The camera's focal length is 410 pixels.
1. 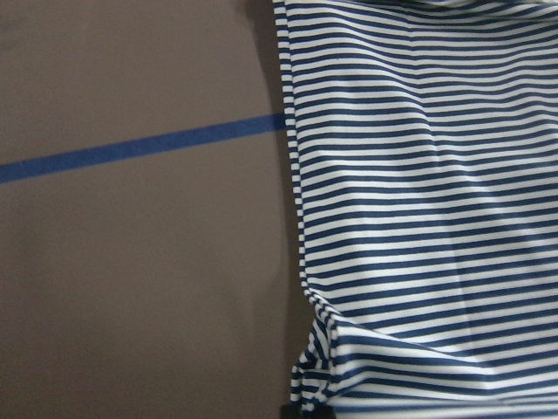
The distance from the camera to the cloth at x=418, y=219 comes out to 21.2 cm.
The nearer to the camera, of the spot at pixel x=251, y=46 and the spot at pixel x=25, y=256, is the spot at pixel x=25, y=256.
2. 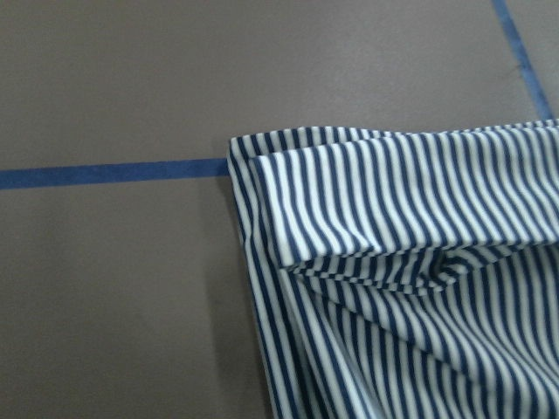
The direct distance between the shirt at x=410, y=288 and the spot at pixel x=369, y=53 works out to 13.9 cm.
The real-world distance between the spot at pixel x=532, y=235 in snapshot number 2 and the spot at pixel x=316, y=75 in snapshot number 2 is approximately 13.4 cm.
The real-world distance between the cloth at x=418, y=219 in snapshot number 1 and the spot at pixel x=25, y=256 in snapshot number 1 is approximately 19.8 cm.
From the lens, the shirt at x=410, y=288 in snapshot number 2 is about 17.9 cm away.
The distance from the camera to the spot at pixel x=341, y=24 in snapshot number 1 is 23.3 cm.
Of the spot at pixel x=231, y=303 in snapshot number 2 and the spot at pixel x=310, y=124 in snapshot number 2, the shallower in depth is the spot at pixel x=231, y=303 in snapshot number 2.
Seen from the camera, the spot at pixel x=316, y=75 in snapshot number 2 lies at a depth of 22.7 cm.
